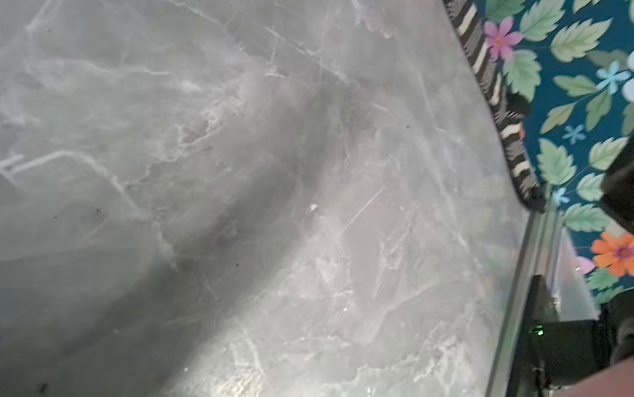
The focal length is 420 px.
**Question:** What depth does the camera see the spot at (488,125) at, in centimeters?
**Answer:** About 49.2 cm from the camera.

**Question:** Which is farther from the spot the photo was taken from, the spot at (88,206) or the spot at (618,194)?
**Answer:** The spot at (88,206) lies farther out.

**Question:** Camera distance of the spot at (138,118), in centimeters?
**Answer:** About 18.0 cm from the camera.

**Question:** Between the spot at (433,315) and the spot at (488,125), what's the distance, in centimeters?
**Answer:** It comes to 27.1 cm.

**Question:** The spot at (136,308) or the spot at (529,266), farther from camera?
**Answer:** That's the spot at (529,266).

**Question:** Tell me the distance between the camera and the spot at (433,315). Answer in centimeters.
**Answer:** That's 30.8 cm.

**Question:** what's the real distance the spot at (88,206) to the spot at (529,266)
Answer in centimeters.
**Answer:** Around 47.2 cm, point to point.

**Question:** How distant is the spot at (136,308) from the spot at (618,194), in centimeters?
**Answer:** Straight line: 16.8 cm.

